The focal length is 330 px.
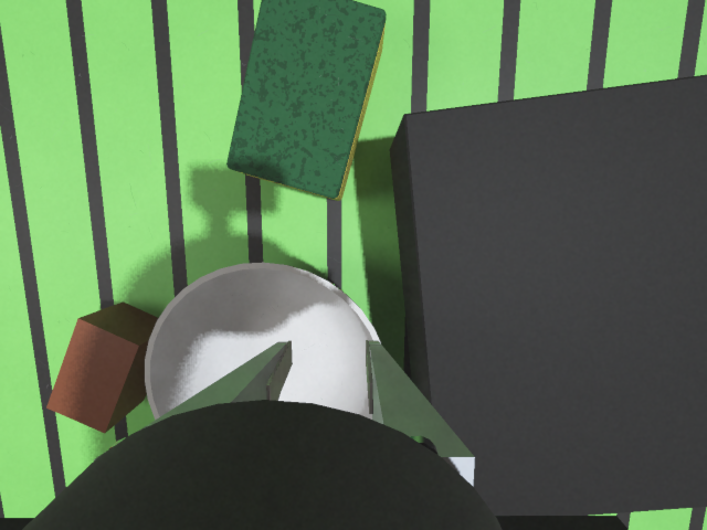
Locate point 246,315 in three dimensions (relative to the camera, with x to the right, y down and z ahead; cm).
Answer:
(-6.8, 3.2, 21.3)

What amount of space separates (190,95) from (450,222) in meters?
0.172

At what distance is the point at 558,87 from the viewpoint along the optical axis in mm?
191

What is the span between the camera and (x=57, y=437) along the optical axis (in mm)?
235

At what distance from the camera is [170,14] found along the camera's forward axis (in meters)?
0.192

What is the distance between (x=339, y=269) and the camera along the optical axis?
0.211m

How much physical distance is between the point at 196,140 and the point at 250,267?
0.309 ft

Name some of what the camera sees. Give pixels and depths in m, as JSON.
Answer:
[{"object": "bowl", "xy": [251, 324], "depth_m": 0.214}, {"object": "box", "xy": [563, 293], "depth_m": 0.136}, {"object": "sponge", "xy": [307, 93], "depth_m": 0.162}, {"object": "block", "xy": [104, 367], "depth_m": 0.188}]

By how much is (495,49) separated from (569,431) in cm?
20.0

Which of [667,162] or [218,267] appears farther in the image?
[218,267]

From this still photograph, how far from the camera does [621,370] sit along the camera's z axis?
5.51 inches

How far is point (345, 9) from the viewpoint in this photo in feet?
0.511

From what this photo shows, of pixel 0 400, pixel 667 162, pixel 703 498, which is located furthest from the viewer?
pixel 0 400

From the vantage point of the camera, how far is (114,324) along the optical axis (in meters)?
0.193

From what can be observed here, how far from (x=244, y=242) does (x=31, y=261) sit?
140 millimetres

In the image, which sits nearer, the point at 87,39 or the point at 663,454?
the point at 663,454

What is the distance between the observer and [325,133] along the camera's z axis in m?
0.164

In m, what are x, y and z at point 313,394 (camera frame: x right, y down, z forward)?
(-0.026, 0.085, 0.219)
